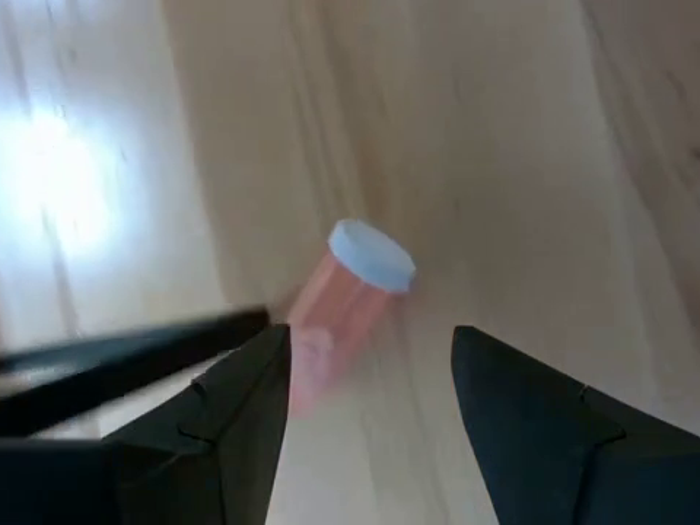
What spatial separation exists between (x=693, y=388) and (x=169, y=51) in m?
0.198

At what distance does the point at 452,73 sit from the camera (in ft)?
0.445

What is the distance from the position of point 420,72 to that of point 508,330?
0.079m

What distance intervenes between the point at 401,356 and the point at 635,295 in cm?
6.7

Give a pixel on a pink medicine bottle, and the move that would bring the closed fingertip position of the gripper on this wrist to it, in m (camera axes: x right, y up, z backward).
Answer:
[341, 305], offset (-0.010, 0.006, -0.043)

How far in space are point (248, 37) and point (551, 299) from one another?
130mm

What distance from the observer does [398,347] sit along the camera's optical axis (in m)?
0.150

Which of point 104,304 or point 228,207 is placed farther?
point 104,304

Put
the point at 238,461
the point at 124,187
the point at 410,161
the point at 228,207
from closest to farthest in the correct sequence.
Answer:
the point at 238,461
the point at 410,161
the point at 228,207
the point at 124,187

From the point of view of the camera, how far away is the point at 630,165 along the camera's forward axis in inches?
4.74

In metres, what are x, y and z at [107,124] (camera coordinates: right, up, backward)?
(-0.101, 0.057, -0.193)

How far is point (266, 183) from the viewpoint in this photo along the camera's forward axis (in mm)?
164

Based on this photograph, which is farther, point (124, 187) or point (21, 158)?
point (21, 158)

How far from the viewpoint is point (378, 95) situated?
0.476ft

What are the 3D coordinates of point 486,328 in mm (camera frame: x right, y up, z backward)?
(40, -19, -138)

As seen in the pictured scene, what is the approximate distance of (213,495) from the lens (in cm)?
5.5

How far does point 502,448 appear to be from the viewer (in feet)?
0.272

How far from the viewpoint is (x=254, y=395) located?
0.072m
